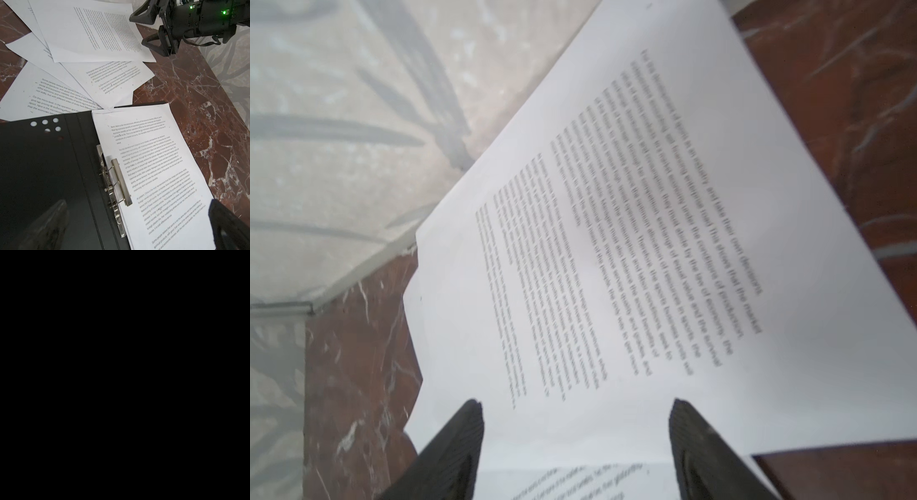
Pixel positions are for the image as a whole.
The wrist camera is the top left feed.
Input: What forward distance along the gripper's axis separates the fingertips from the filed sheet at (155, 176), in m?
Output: Something like 0.15 m.
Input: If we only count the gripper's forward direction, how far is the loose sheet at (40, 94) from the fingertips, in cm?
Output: Estimated 18 cm.
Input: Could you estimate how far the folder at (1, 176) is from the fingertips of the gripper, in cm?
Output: Approximately 19 cm.
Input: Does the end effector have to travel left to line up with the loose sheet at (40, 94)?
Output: Yes
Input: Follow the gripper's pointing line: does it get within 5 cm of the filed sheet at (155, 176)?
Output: No
